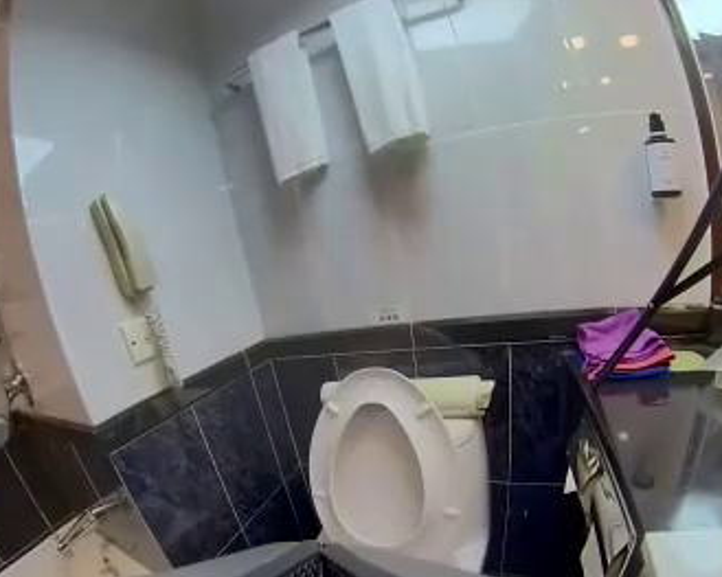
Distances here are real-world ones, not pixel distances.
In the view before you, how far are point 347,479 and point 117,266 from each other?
0.686 metres

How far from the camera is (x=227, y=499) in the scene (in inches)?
27.83

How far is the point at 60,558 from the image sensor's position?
600 mm

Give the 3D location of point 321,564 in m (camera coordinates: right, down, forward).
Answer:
(-0.011, 0.085, 0.080)

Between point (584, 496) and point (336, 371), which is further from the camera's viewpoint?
point (336, 371)

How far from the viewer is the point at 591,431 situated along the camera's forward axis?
17.98 inches

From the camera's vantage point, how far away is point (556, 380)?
2.319 feet

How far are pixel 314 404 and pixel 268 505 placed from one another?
1.173ft

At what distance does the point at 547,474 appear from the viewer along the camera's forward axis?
0.729 meters

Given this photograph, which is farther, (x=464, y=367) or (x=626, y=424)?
(x=464, y=367)

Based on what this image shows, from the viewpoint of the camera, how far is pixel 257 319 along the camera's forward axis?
97.8 centimetres

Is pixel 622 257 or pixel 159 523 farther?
pixel 622 257

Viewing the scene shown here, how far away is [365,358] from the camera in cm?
87.7

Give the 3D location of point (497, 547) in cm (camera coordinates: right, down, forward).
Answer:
(45.6, 77.1, 79.9)

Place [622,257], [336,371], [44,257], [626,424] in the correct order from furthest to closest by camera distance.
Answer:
[336,371] > [622,257] > [44,257] > [626,424]

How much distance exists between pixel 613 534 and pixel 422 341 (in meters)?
0.573

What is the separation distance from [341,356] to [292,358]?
164mm

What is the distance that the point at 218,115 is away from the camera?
3.028 ft

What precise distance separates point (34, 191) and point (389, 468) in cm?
90.3

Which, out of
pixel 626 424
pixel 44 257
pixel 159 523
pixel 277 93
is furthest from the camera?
pixel 277 93

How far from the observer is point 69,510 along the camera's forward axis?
78.8 centimetres

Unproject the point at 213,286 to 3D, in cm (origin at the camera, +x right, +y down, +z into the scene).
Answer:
(-38.7, -1.8, 83.9)

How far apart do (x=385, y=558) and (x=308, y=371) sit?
0.906 m
